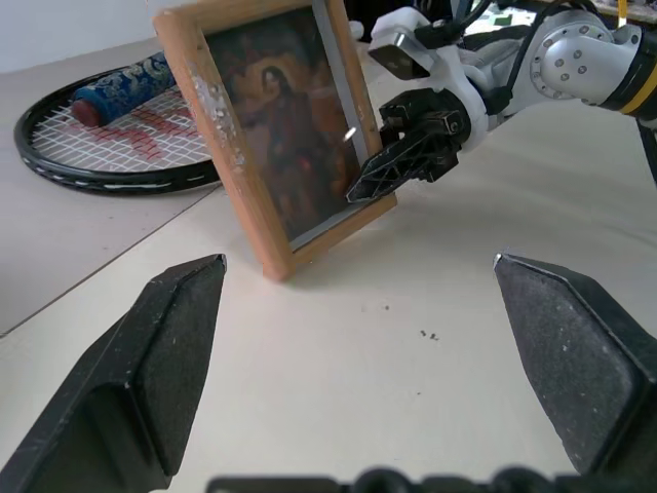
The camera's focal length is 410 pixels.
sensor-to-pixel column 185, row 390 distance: 7.6cm
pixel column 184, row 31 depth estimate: 21.5cm
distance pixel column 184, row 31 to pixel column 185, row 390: 20.6cm
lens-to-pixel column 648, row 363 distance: 6.0cm
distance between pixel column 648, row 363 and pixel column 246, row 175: 21.9cm
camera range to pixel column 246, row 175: 24.6cm
